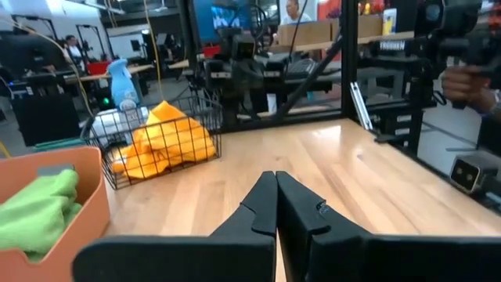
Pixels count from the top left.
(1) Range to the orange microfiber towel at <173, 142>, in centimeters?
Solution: 57.2 centimeters
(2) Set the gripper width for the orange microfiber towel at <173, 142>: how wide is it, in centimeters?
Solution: 12.9 centimeters
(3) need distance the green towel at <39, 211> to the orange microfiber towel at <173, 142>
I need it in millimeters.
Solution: 286 millimeters
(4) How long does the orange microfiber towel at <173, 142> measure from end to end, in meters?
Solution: 0.190 meters
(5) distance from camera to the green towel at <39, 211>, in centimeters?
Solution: 31.6 centimeters
